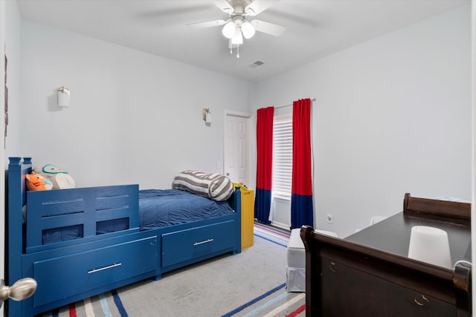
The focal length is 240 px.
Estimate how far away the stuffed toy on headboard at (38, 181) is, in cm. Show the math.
Endpoints: (25, 182), (52, 183)
Physical span ~ 19.7 cm
Span in the image = sqrt((52 - 25)**2 + (183 - 182)**2) = 27 px
Distance = focal length * physical span / span in the image = 240 * 19.7 / 27 = 175.1 cm
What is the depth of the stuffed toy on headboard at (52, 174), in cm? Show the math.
Endpoints: (33, 168), (75, 186)
Physical span ~ 40.8 cm
Span in the image = sqrt((75 - 33)**2 + (186 - 168)**2) = 46 px
Distance = focal length * physical span / span in the image = 240 * 40.8 / 46 = 212.9 cm
